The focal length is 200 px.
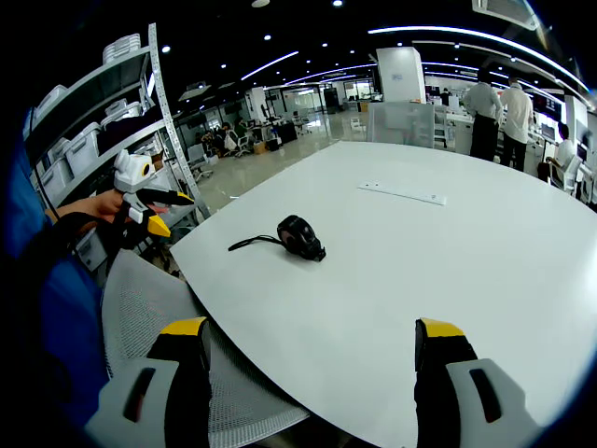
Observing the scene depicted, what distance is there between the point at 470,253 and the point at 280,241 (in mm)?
456

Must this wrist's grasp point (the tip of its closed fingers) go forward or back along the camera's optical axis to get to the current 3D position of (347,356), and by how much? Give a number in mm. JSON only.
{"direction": "forward", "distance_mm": 120}

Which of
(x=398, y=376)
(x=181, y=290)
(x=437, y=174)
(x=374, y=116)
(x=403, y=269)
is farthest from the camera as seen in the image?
(x=374, y=116)

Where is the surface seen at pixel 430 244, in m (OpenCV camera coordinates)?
(0.273, 0.034, 0.376)

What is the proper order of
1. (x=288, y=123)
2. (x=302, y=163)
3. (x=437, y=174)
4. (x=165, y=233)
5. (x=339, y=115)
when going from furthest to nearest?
1. (x=339, y=115)
2. (x=288, y=123)
3. (x=302, y=163)
4. (x=437, y=174)
5. (x=165, y=233)

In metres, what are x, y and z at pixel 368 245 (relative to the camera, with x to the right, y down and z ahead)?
(0.137, 0.036, 0.421)

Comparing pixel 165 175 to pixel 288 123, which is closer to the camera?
pixel 165 175

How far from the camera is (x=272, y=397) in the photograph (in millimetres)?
211

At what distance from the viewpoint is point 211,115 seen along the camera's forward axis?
5.075 metres

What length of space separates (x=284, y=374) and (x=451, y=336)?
0.256 metres

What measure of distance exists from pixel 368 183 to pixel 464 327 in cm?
54.1

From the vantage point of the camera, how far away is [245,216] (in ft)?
2.128

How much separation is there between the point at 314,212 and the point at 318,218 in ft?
0.128

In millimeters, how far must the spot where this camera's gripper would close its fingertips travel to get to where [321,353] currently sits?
184

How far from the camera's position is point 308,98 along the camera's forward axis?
5.290 metres

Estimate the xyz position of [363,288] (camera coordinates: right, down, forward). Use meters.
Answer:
(0.102, 0.109, 0.337)

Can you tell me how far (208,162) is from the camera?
185.44 inches

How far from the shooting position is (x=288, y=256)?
45.0 cm

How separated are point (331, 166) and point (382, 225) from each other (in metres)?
0.480

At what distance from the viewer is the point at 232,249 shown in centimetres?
51.2

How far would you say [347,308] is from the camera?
0.312 meters

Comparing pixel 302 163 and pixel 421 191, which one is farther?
pixel 302 163

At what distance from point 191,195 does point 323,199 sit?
88.2 centimetres

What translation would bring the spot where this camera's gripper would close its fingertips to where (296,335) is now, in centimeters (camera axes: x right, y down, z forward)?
(-2.1, 11.2, 16.5)

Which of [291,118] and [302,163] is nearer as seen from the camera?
[302,163]

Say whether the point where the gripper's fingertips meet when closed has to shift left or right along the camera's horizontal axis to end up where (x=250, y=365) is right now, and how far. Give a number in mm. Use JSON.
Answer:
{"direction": "left", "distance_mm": 99}

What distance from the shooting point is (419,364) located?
70mm
